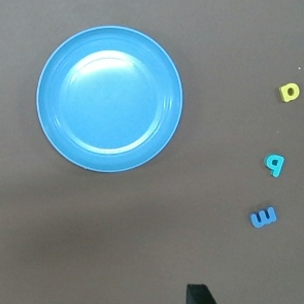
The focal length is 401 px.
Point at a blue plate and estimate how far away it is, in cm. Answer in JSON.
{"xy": [108, 99], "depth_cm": 55.9}
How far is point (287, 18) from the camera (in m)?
0.562
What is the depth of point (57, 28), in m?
0.549
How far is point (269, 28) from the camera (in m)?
0.563
